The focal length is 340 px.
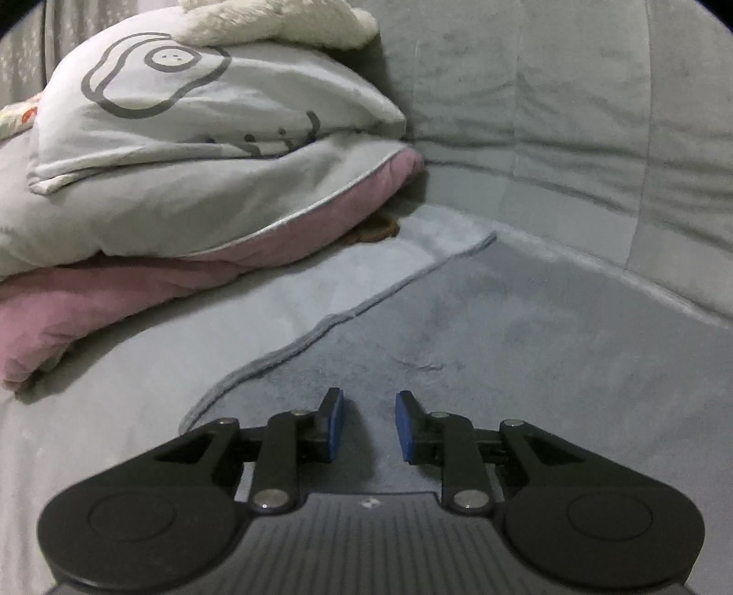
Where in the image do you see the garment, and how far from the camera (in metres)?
(481, 330), 0.218 metres

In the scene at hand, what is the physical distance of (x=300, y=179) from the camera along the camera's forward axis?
0.284 metres

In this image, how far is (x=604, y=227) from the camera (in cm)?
26.2

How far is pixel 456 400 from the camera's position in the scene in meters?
0.171

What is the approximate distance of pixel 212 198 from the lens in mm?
234

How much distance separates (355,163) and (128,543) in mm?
342

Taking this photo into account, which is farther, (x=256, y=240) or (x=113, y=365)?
(x=256, y=240)

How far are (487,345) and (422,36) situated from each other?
38.4 centimetres

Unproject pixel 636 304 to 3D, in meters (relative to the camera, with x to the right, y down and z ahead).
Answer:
(0.221, -0.012, 0.221)

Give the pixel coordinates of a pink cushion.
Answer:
(114, 293)

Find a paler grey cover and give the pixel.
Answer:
[137, 366]

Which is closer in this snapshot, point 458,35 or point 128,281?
point 128,281

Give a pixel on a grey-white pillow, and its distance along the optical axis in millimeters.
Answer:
[192,133], 222 millimeters

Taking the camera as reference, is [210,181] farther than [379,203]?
No

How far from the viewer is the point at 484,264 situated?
0.902ft

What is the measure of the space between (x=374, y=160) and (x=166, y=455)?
32.8cm

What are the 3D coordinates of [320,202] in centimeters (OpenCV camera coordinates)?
(-4.5, -10.2, 29.0)

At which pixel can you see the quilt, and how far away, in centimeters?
(320,217), 29.6 centimeters

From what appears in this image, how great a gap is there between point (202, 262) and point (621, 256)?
0.378 metres

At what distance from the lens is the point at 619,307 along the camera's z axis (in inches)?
8.69

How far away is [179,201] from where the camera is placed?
0.716 feet

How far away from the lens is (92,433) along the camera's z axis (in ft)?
0.515
